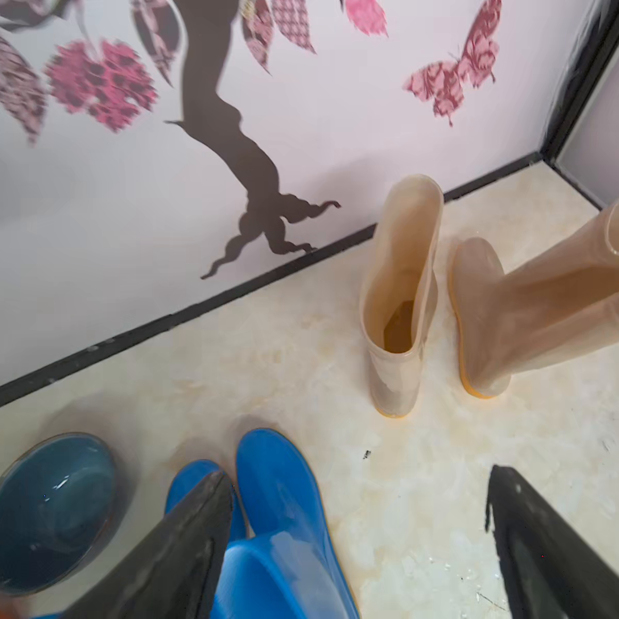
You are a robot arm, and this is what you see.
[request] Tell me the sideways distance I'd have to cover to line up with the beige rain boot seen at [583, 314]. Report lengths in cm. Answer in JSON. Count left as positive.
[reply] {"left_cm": -19.0}
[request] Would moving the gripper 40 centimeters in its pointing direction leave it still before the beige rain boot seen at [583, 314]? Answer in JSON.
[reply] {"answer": false}
